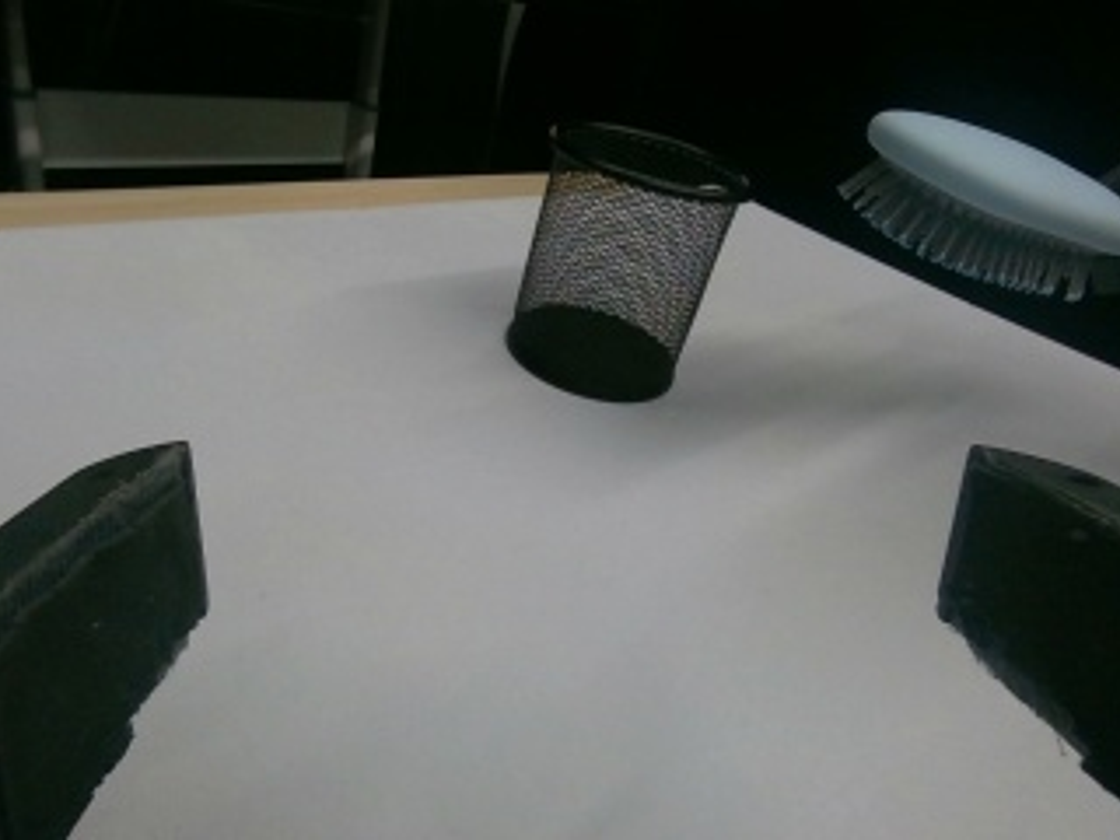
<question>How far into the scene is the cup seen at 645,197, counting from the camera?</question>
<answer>Around 289 millimeters.</answer>
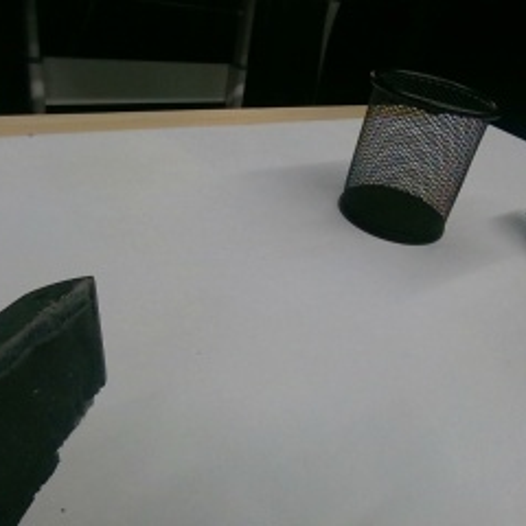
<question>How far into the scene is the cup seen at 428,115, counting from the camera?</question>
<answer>Around 289 millimeters.</answer>
